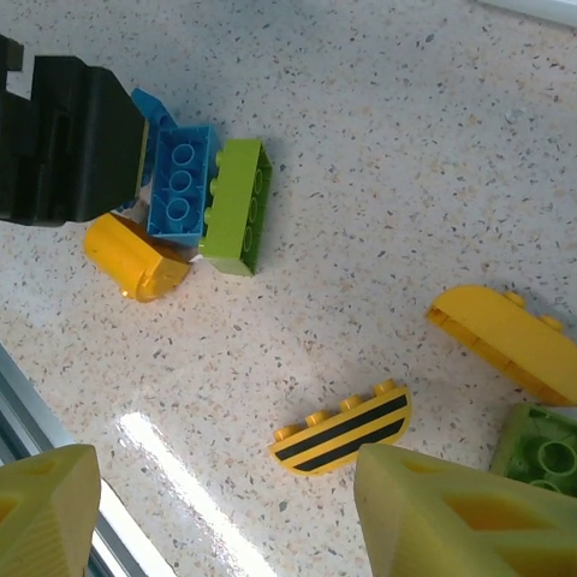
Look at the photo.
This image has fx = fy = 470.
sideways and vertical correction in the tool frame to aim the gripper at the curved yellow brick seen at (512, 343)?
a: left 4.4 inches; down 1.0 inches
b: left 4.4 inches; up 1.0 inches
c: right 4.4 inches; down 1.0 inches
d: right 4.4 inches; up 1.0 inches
c: right 4.4 inches; down 1.0 inches
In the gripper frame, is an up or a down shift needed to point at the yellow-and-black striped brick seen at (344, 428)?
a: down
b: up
a: down
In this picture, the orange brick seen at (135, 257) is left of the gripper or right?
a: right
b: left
b: left
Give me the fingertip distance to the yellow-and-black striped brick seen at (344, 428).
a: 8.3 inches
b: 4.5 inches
b: 4.5 inches
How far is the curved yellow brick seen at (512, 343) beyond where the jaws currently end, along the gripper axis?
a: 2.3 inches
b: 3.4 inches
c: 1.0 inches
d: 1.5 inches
b: 3.4 inches
